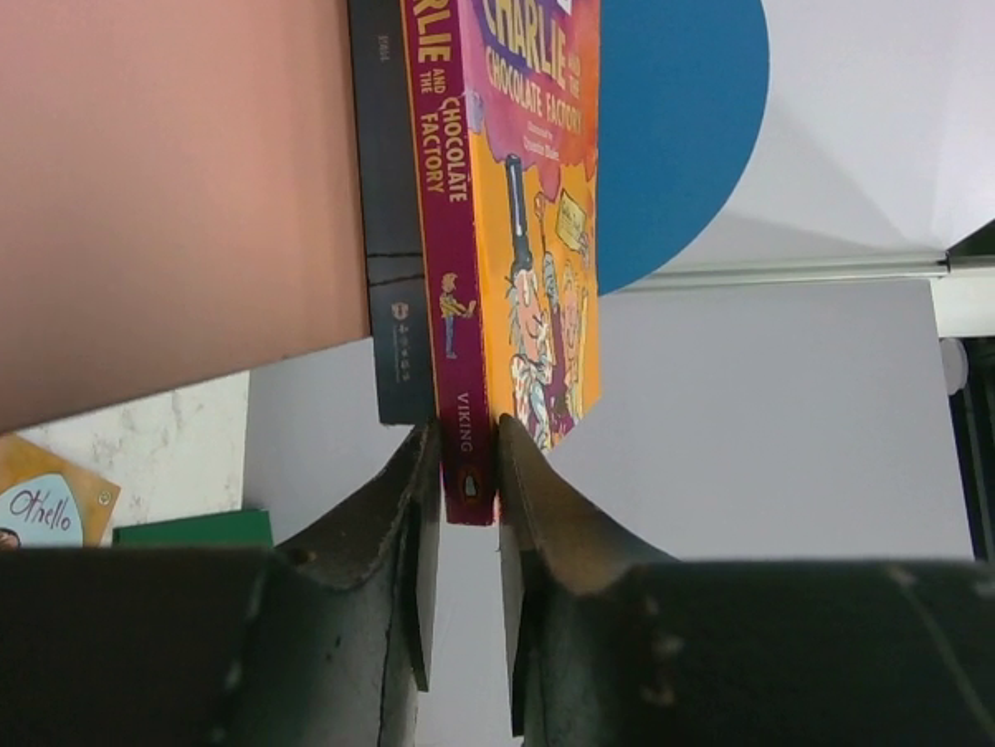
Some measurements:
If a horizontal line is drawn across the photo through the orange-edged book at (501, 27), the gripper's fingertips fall below it.
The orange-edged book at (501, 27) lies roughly 9.6 cm from the fingertips.
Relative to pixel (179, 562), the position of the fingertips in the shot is higher.
